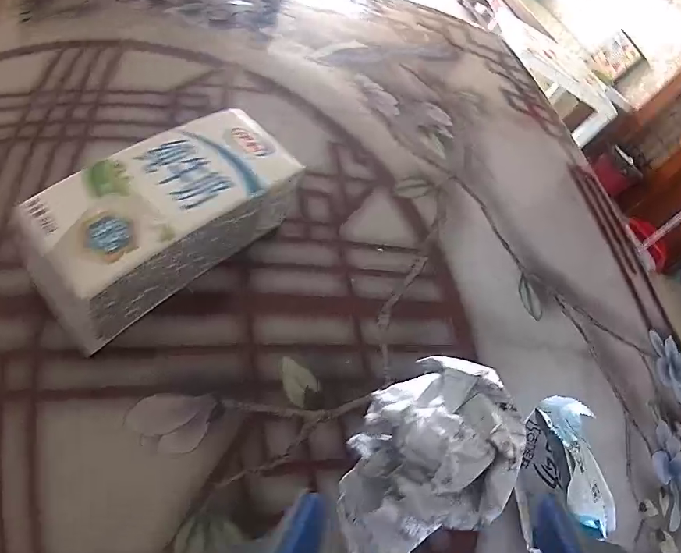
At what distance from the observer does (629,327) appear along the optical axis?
300 millimetres

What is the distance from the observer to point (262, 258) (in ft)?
0.712

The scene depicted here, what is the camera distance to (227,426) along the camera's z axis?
0.546ft

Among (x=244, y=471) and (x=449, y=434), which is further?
(x=244, y=471)

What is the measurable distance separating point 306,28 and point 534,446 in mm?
366

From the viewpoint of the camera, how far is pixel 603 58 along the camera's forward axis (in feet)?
8.000

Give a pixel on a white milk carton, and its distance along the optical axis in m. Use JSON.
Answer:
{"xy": [158, 225], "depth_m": 0.161}

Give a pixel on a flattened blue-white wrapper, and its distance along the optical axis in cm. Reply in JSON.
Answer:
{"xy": [572, 466], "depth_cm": 15.4}

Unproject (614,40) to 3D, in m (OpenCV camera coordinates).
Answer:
(1.549, -1.574, 2.367)

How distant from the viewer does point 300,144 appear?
27.5 cm

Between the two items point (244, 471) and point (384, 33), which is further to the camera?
point (384, 33)

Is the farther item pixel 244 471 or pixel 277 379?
pixel 277 379

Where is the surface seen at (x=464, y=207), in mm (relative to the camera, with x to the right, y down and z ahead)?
(77, -45, 297)

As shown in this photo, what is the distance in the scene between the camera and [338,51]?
1.206 ft

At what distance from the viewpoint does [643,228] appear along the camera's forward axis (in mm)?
1944

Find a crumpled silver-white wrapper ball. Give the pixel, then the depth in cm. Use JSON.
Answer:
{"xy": [431, 459], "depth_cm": 12.2}

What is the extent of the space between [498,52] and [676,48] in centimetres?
240.7

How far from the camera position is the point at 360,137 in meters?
0.301

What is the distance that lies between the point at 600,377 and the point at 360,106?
0.240 metres

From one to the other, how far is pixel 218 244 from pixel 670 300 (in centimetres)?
235.5
